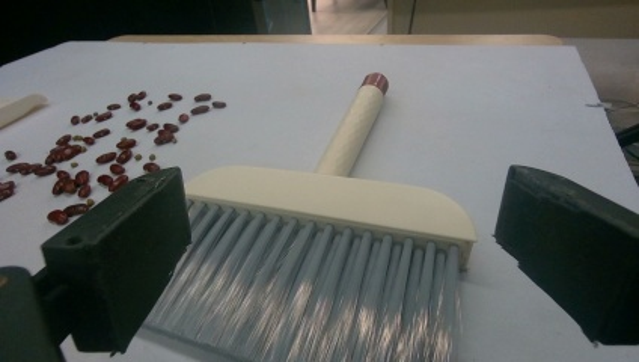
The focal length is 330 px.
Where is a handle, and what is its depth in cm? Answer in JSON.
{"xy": [336, 163], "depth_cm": 20.8}
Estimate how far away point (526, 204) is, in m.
0.080
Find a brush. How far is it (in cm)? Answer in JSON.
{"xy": [324, 260], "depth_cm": 16.1}
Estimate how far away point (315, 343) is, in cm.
13.2
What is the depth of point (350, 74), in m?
0.345
